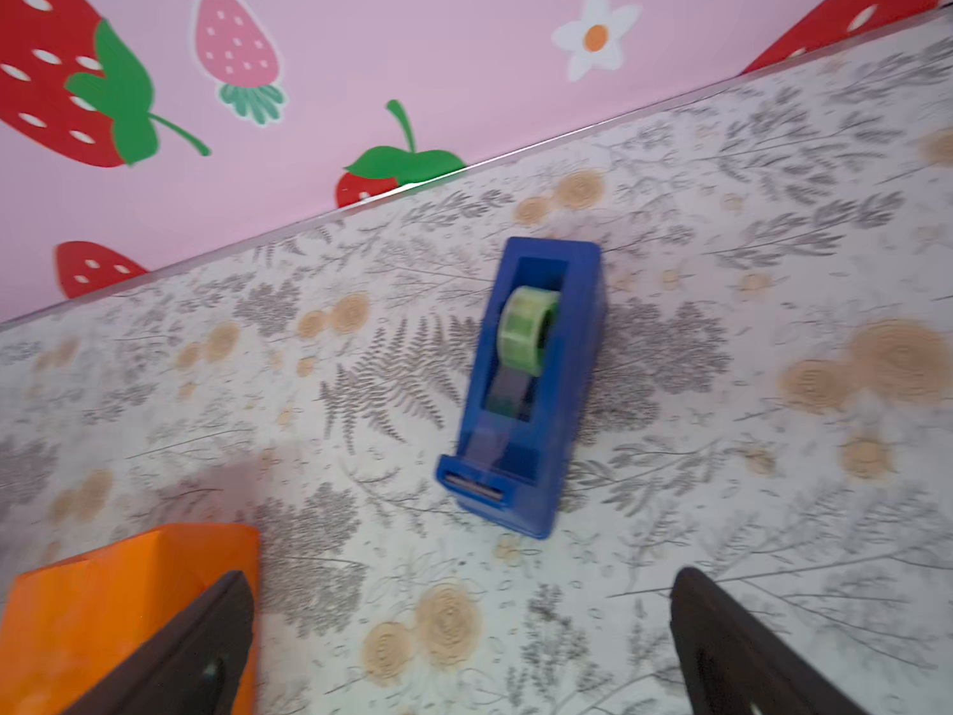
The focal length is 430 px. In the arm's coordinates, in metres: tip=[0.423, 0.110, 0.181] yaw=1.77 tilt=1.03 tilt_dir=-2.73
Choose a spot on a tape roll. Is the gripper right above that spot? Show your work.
Tape roll: at (527, 330)
Where the gripper would land: (563, 609)
Gap right in the image: about 0.007 m, ignoring height (the point only appears left of the landing spot because of the viewpoint)
Gap up in the image: about 0.117 m
Image right, in the arm's axes = (cos(yaw), sin(yaw)) = (cos(1.77), sin(1.77)) = (-0.198, 0.980)
Image up, in the arm's axes = (-sin(yaw), cos(yaw)) = (-0.980, -0.198)
Move = gap right * image right + gap up * image up = 0.007 * (-0.198, 0.980) + 0.117 * (-0.980, -0.198) = (-0.116, -0.016) m
Goal = tip + move = (0.423, 0.110) + (-0.116, -0.016) = (0.307, 0.094) m
Distance to move = sqrt((-0.116)^2 + (-0.016)^2) = 0.117 m
Lined up (within 0.02 m)? 0.117 >= 0.02, so no
